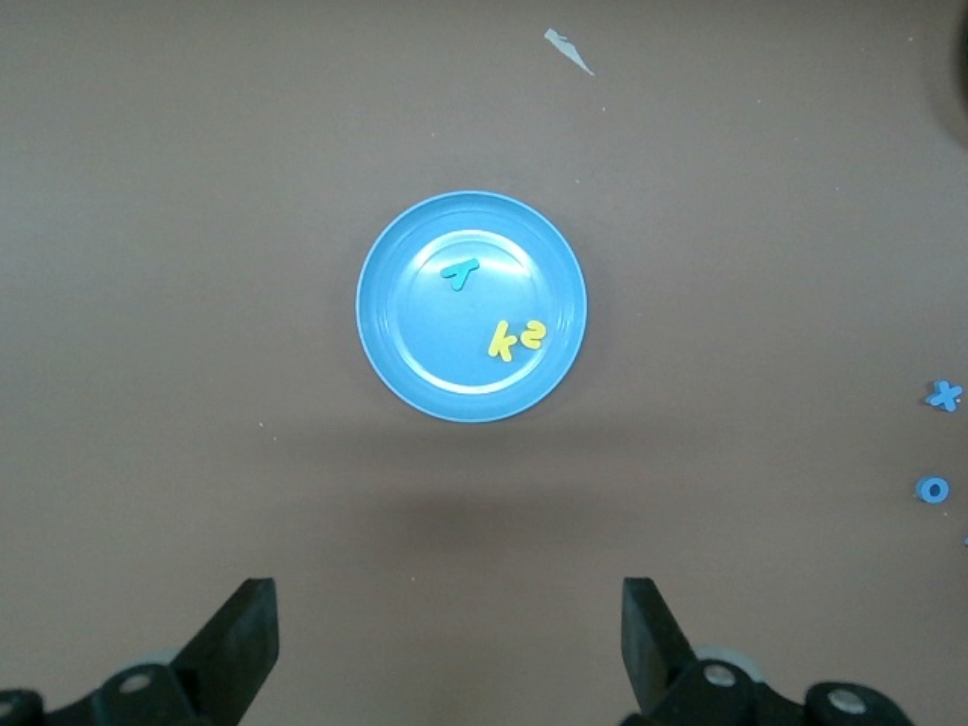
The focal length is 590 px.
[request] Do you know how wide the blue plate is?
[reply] Approx. 0.197 m.
